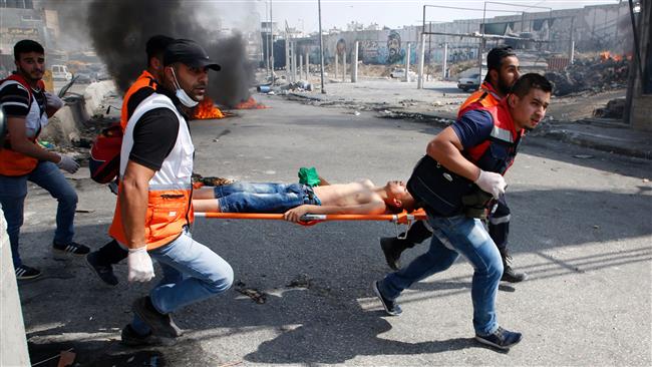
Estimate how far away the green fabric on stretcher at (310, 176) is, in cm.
433.2
